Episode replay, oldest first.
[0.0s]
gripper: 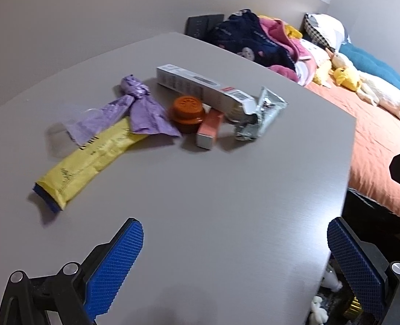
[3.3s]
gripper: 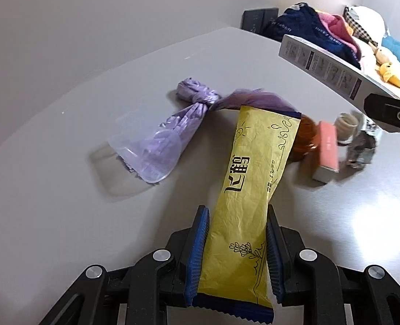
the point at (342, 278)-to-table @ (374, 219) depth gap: 95 mm
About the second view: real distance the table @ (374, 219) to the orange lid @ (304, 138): 102 mm
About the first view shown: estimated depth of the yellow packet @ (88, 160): 199 mm
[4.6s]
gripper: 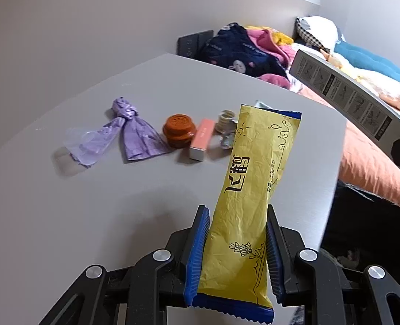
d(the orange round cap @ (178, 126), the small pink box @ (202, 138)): 35 mm
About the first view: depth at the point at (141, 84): 307 mm
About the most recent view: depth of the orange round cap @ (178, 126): 288 mm
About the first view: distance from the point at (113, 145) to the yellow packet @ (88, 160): 33 mm
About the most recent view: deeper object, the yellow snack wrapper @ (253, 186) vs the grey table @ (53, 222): The grey table
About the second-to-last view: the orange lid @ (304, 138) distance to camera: 179 mm
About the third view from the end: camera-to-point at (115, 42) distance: 412 mm
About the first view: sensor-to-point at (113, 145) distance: 221 mm
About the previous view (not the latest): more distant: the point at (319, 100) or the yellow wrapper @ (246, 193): The point at (319, 100)
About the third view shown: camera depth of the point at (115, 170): 273 mm
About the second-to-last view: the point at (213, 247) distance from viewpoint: 98 mm
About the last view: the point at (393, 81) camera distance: 1115 mm
